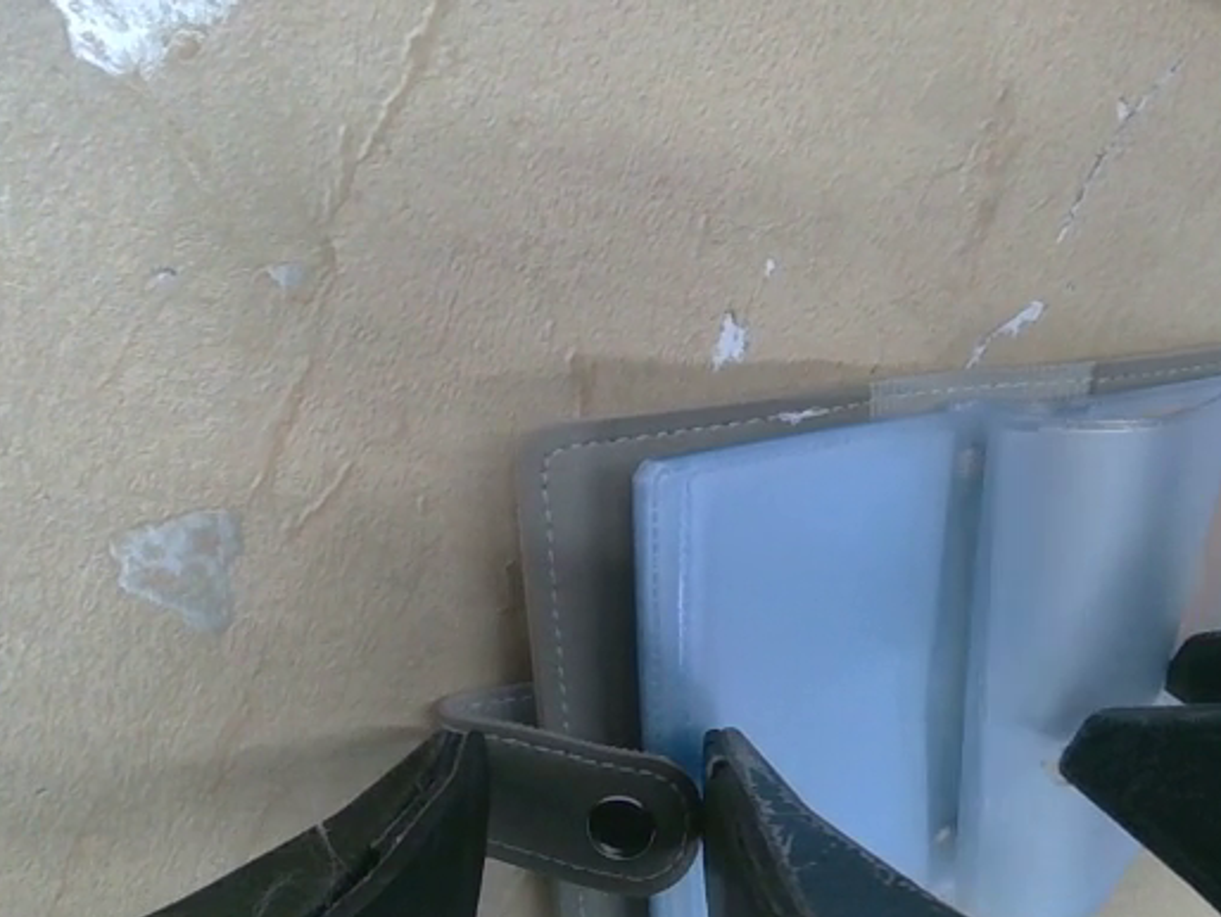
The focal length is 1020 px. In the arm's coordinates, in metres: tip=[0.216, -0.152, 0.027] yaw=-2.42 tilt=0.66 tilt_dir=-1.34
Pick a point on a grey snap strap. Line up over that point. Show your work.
Grey snap strap: pixel (585, 818)
Where the gripper would land: (591, 752)
Offset right in the image ≈ -0.002 m
Offset up in the image ≈ -0.007 m
Image right, in the arm's axes = (cos(yaw), sin(yaw)) = (cos(-2.42), sin(-2.42)) = (-0.751, -0.661)
Image up, in the arm's axes = (-sin(yaw), cos(yaw)) = (0.661, -0.751)
Move = offset right × image right + offset up × image up = -0.002 × (-0.751, -0.661) + (-0.007) × (0.661, -0.751) = (-0.003, 0.007) m
New position = tip + move = (0.216, -0.152) + (-0.003, 0.007) = (0.213, -0.145) m
Length of the move = √((-0.003)² + 0.007²) = 0.008 m
Lined up before the move (within 0.02 m)? 0.008 < 0.02, so yes
